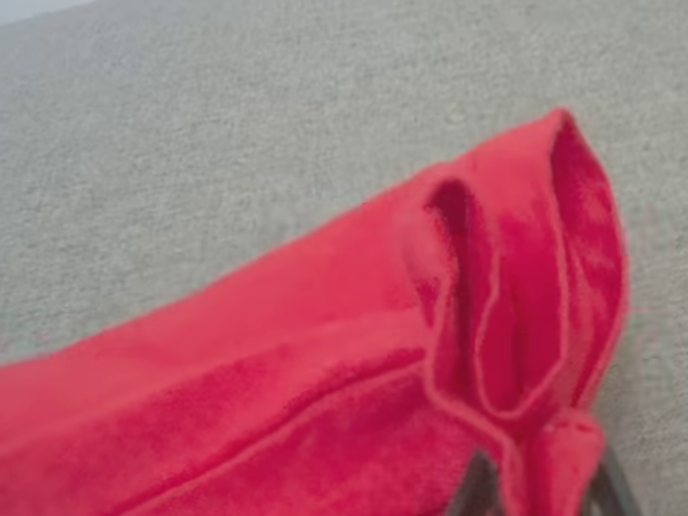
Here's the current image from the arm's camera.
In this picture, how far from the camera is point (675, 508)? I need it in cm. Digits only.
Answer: 11.9
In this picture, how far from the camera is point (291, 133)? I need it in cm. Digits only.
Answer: 24.0
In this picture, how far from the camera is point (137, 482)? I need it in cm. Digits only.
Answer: 14.1
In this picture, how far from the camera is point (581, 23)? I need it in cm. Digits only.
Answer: 24.9
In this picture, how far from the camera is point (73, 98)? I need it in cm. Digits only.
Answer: 30.0
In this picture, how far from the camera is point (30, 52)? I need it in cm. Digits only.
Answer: 35.2
